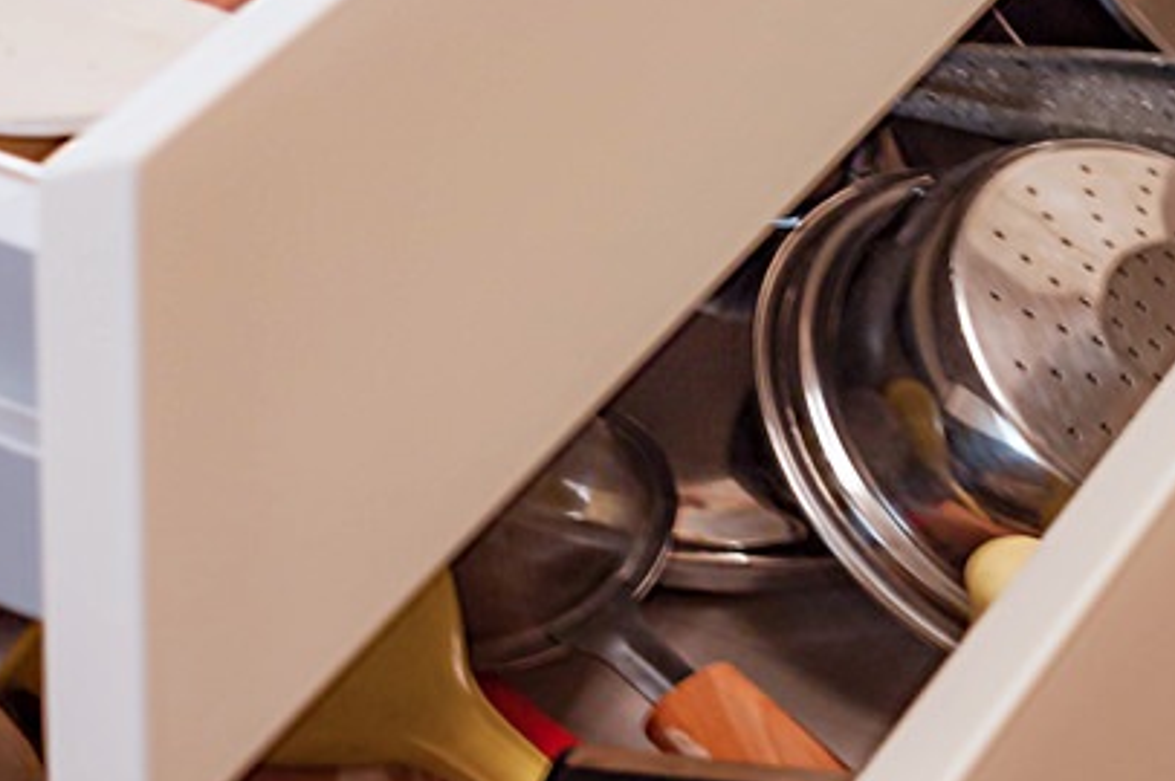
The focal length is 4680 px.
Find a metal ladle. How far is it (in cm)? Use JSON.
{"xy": [597, 594], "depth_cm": 166.2}
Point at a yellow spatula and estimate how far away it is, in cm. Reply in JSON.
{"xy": [421, 713], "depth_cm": 153.4}
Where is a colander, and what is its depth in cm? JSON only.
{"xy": [982, 345], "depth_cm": 168.1}
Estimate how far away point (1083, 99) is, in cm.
180.6
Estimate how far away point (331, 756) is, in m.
1.535
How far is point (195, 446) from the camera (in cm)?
114.3
